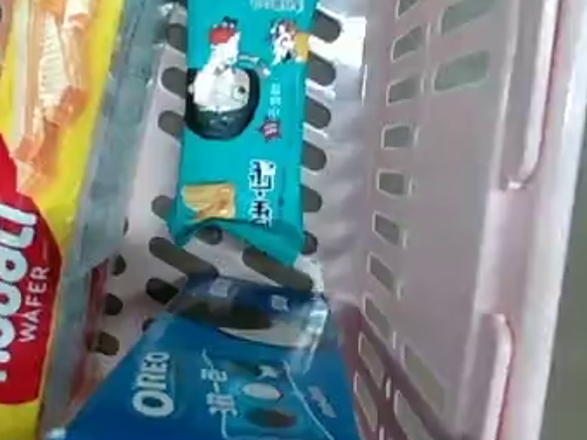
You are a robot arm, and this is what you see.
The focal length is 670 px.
If you measured straight from pixel (52,127) to pixel (47,207) with a ruler, what would you get?

A straight line from pixel (52,127) to pixel (47,207) would be 2.3 cm long.

Which one is less deep in the scene, pixel (461,430) or pixel (52,127)?

Between pixel (461,430) and pixel (52,127), the lens is nearest to pixel (461,430).

Please report the distance between the lens and pixel (137,64).

From the look of it, pixel (137,64) is 23.5 cm from the camera.

whats closer to the camera pixel (440,355) or pixel (322,85)

Depth-wise, of pixel (440,355) and pixel (322,85), the nearer is pixel (440,355).

How much farther into the scene does pixel (194,155) lie than pixel (47,207)?

With pixel (47,207) set to zero depth, pixel (194,155) sits at 5.9 cm.

Estimate the distance that separates pixel (137,64) and pixel (440,355).

A string stretched from pixel (137,64) to pixel (440,355) would measure 14.3 cm.

